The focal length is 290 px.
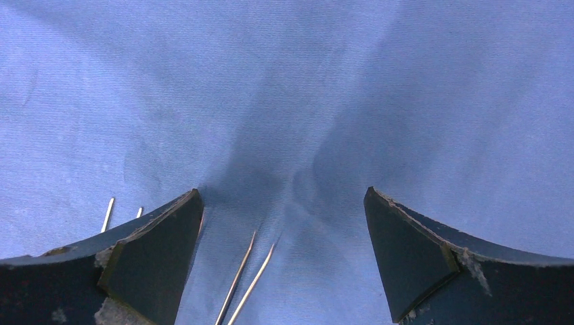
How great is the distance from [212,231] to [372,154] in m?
0.095

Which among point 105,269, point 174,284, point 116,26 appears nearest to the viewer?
point 105,269

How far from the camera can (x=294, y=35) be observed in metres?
0.140

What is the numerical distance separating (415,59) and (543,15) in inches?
2.66

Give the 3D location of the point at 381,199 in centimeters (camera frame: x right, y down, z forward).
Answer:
(4.2, 1.6, 12.7)

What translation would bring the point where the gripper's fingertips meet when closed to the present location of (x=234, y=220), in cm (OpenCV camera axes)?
(-2.6, 1.4, 0.7)

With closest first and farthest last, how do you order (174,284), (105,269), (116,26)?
(105,269) → (174,284) → (116,26)

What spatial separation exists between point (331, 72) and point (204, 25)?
0.210 feet

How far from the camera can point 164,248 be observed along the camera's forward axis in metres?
0.103

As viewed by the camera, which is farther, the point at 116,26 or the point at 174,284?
the point at 116,26

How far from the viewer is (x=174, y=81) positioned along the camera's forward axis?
0.460 ft

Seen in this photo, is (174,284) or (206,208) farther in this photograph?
(206,208)

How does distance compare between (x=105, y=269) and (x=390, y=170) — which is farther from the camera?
(x=390, y=170)

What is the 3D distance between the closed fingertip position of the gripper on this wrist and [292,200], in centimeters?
1.0

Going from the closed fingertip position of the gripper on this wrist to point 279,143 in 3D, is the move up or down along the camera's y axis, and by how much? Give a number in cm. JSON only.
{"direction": "up", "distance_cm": 2.7}

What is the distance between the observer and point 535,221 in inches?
6.69

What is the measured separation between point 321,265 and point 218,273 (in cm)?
5.8

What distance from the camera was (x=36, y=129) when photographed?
140mm

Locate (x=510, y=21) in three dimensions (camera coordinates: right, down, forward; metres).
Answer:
(0.113, -0.071, 0.145)

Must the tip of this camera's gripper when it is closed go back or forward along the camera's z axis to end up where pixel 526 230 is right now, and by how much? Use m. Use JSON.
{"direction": "forward", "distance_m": 0.021}

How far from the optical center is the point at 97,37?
134 mm

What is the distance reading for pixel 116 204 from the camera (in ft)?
0.494

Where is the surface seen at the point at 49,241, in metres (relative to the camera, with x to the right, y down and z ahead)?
(-0.124, 0.041, 0.152)

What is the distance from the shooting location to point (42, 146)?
0.467ft

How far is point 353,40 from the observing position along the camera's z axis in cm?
14.2

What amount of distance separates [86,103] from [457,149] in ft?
0.626

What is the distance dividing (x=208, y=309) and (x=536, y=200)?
7.81 inches
